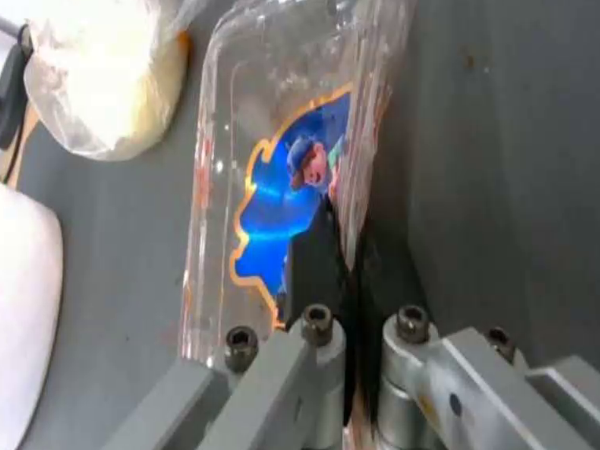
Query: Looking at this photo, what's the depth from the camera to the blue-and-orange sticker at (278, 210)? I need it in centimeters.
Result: Maybe 16.1 centimeters.
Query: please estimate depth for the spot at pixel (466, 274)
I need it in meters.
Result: Looks like 0.119 meters.
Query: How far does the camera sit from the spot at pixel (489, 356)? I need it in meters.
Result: Its depth is about 0.073 meters.
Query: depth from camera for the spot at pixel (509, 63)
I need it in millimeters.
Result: 121 millimeters or so.
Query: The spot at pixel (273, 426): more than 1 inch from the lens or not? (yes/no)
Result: yes
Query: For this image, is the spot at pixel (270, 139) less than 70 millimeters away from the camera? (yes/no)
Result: no
